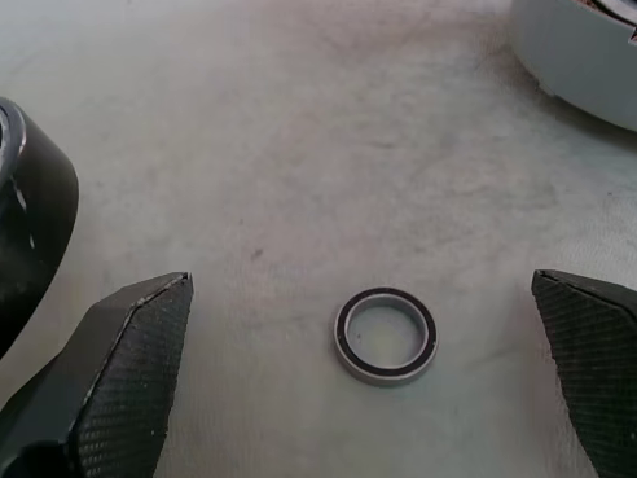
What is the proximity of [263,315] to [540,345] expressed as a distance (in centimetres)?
6.0

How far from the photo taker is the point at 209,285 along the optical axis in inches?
4.72

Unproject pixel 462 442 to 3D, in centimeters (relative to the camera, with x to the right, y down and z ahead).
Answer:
(2.7, 3.9, 9.6)

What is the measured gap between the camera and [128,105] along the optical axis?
165mm

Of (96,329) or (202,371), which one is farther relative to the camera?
(202,371)

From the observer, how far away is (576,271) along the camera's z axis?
0.390ft

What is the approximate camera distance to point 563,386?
0.312 feet

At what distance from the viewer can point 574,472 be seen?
0.09 meters

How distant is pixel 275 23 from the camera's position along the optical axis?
0.19 m

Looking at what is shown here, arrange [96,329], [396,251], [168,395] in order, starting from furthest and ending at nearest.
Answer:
[396,251], [168,395], [96,329]

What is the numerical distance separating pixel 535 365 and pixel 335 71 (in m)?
0.11

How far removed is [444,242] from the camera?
0.411 ft

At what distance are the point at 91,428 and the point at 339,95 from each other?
128 mm

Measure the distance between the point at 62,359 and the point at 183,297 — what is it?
1.49 inches

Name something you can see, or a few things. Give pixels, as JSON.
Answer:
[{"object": "tiny washer ring", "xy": [385, 334]}]

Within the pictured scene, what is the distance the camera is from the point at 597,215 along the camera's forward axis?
0.13 metres

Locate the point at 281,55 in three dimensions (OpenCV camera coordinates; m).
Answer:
(-0.012, -0.064, 0.177)

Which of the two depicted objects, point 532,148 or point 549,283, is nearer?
point 549,283
